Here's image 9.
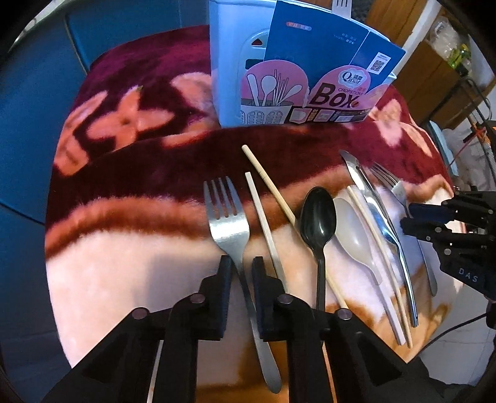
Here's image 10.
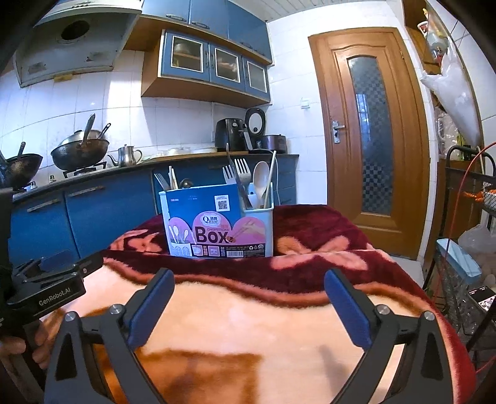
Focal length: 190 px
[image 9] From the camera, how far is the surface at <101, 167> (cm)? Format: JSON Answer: {"result_cm": 13.3}
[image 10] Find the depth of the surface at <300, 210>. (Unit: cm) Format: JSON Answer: {"result_cm": 52.8}
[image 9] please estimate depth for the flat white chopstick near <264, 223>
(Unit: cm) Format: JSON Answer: {"result_cm": 12.7}
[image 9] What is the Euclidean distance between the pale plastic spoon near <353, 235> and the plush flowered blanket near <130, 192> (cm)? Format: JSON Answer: {"result_cm": 17.4}
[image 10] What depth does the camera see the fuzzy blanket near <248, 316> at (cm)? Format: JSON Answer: {"result_cm": 17.0}
